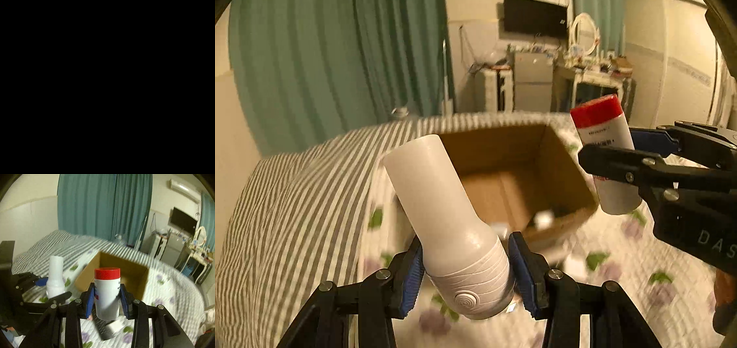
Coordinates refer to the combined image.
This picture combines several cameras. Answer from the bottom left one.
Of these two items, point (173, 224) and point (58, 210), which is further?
point (173, 224)

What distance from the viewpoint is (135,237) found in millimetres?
2074

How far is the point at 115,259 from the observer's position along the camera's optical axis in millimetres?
363

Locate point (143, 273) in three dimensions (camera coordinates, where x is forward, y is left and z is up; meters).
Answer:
(0.344, -0.159, -0.044)

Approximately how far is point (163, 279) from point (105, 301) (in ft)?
1.398

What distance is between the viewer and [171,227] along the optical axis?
1372mm

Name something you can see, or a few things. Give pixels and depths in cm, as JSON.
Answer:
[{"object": "dark remote", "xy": [102, 328], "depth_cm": 22.4}, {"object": "white charger", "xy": [116, 326], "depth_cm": 22.4}, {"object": "box", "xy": [136, 275], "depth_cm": 37.0}, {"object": "red cap", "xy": [107, 274], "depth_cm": 9.8}]

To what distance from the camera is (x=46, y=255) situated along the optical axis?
1.231 ft

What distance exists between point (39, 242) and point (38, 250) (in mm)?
150

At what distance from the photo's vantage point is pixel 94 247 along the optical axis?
551 millimetres

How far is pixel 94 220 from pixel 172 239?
1632mm

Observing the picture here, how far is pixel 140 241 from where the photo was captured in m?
1.961

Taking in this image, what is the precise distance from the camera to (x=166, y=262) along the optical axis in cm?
154.3

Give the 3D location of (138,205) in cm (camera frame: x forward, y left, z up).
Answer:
(159.9, -77.0, 146.6)

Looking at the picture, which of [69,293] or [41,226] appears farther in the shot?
[41,226]

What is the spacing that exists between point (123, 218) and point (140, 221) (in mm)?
452

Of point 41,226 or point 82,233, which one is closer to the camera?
point 41,226

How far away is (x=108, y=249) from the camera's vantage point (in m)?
0.571
